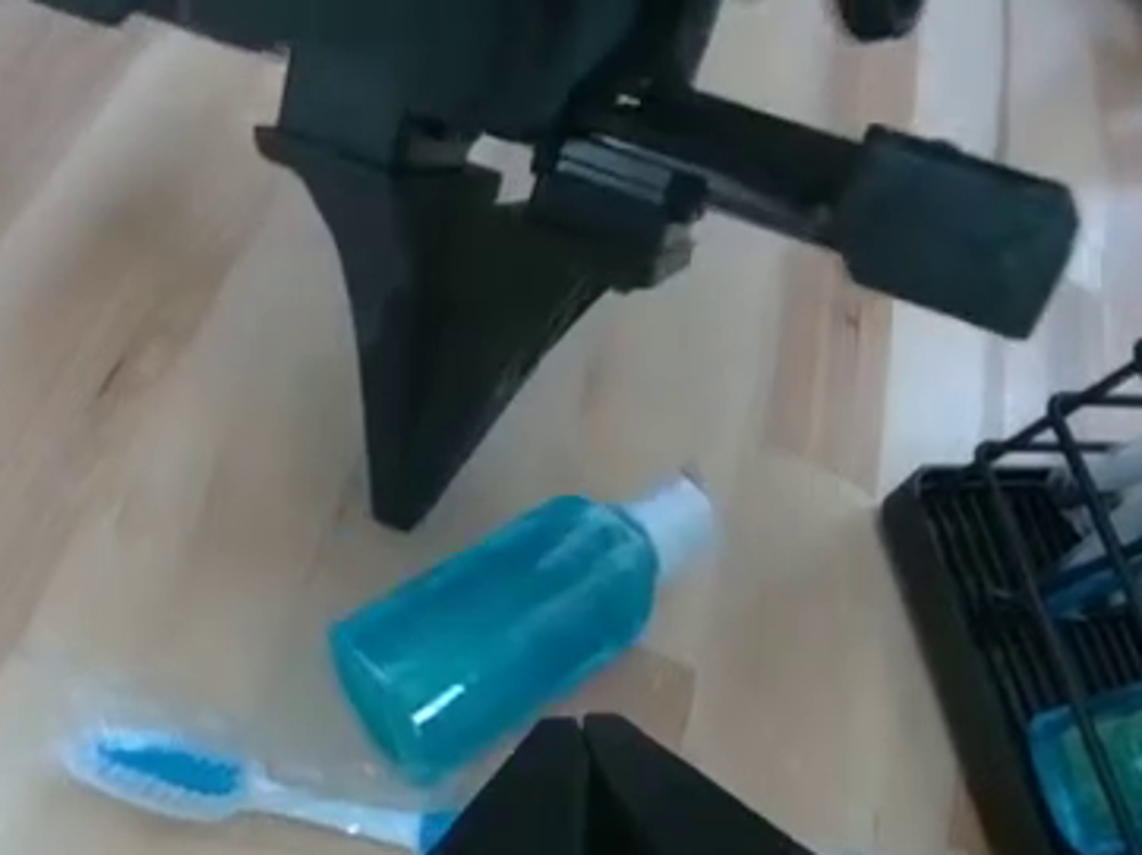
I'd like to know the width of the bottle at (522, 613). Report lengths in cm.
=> 3.5
